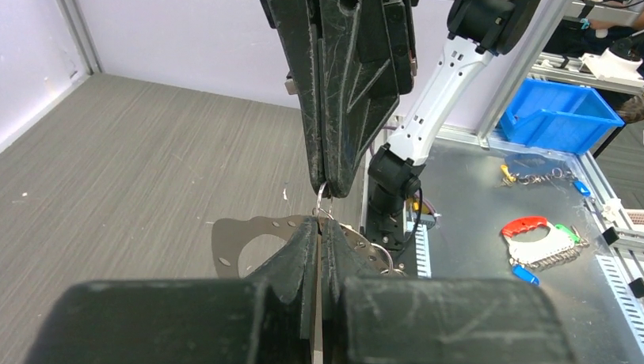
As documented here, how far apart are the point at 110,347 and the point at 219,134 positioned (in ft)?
2.545

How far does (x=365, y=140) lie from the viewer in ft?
0.562

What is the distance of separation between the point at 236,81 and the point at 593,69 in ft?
3.943

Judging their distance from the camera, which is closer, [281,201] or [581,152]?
[281,201]

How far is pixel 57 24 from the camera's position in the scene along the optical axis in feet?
2.517

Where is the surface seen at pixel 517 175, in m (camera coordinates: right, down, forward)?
(0.455, -0.016, 0.790)

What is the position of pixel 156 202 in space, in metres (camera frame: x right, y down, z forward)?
(-0.302, 0.037, 0.622)

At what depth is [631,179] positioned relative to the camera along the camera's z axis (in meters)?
2.195

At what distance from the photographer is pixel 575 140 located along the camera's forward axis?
845 millimetres

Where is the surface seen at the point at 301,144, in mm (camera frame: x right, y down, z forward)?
(-47, -85, 777)

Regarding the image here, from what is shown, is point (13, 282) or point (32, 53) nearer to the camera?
point (13, 282)

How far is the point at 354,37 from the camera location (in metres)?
0.143

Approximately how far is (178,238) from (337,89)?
51.7 cm

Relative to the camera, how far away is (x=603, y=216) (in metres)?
0.728

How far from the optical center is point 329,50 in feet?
0.472

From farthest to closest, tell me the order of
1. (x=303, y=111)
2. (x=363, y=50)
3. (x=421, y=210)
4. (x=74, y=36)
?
1. (x=74, y=36)
2. (x=421, y=210)
3. (x=363, y=50)
4. (x=303, y=111)

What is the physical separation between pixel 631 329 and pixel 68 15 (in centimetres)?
128.3

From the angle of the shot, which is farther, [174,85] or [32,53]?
[174,85]

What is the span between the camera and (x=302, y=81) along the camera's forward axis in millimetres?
148

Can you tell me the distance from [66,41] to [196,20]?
1.062ft

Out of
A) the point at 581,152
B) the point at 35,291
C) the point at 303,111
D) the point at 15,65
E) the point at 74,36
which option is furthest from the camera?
the point at 581,152

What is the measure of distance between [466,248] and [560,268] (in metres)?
0.178

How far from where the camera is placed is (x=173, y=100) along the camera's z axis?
0.830 m
